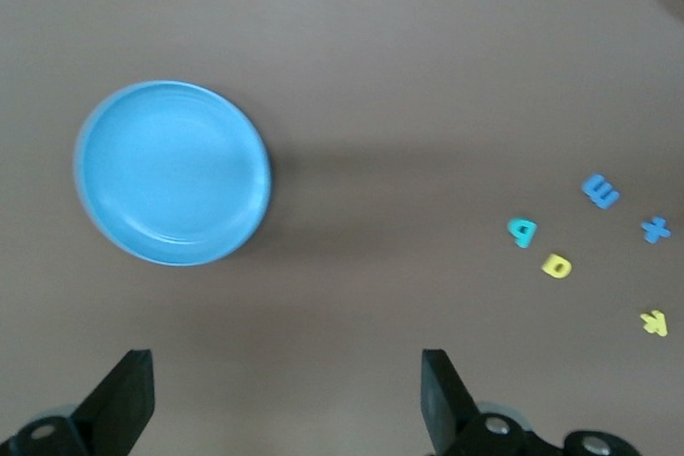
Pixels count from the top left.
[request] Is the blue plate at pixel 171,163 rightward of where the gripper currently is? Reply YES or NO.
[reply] NO
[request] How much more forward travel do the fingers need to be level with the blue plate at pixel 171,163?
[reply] 32.7 centimeters
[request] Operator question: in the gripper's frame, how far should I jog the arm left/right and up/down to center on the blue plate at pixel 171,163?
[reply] left: 14.6 centimeters and up: 5.9 centimeters
